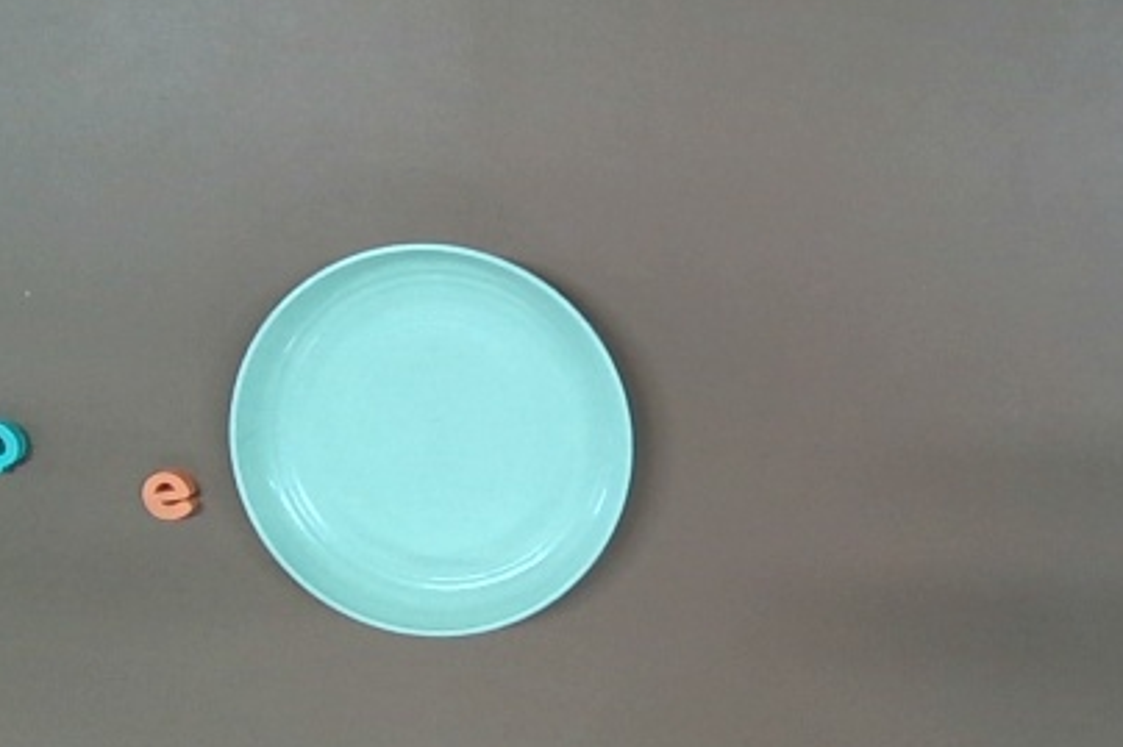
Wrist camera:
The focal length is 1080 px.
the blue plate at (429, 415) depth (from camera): 54.3 cm
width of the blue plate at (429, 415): 19.8 cm
